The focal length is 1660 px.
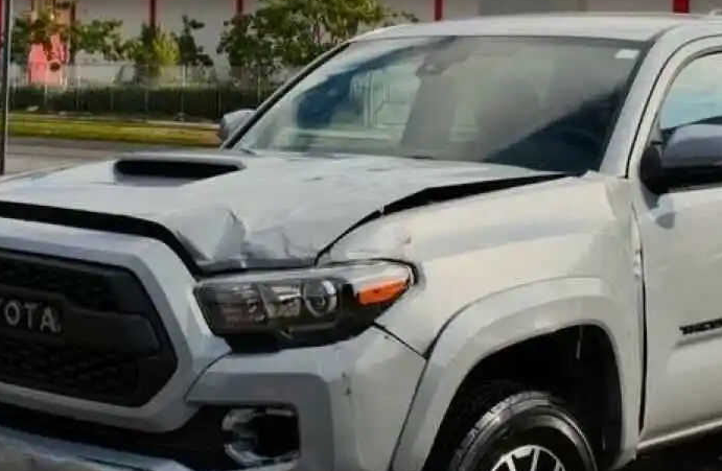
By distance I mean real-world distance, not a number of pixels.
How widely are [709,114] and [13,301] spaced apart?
2.56 meters

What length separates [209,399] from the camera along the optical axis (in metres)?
4.28

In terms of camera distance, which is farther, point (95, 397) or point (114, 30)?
point (114, 30)

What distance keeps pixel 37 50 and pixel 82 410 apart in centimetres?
7162

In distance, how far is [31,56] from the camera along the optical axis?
73804 mm

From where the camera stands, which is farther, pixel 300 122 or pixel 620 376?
pixel 300 122

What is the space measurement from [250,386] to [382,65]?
2282mm

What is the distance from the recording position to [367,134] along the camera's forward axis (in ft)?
19.3

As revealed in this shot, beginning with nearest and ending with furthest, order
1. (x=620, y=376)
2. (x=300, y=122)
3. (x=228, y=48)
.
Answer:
(x=620, y=376) < (x=300, y=122) < (x=228, y=48)

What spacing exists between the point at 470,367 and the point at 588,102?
142 centimetres

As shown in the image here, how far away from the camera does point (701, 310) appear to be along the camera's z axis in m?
5.47

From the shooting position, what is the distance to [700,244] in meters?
5.47

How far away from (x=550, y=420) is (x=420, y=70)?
1.76 m

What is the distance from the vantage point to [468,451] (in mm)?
4498

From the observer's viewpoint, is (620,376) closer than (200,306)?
No

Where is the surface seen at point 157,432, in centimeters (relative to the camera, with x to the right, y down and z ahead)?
(-53, 52, 436)

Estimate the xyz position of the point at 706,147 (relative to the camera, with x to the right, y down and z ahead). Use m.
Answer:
(1.10, -0.28, 5.25)

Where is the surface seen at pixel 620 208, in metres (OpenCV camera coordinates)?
(0.81, -0.09, 5.18)

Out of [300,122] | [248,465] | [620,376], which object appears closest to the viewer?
[248,465]

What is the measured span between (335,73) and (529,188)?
1.63 m

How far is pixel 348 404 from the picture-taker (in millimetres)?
4243

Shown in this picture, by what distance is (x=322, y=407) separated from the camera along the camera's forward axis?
4232mm

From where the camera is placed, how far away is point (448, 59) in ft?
19.9
